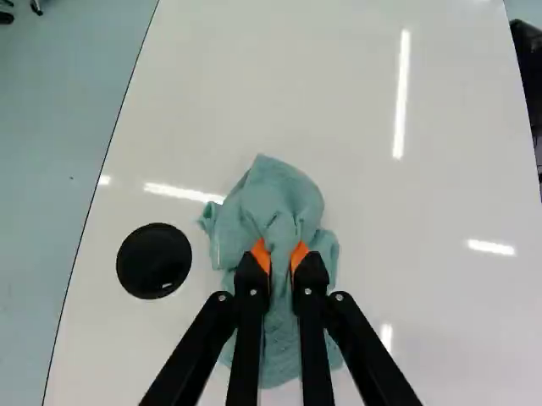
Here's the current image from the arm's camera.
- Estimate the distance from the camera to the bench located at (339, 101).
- Roughly 29 centimeters
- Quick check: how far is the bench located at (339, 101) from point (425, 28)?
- Roughly 21 centimeters
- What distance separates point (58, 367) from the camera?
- Roughly 22 centimeters
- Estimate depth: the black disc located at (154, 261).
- Roughly 24 centimeters
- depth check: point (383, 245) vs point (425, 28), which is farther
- Point (425, 28)
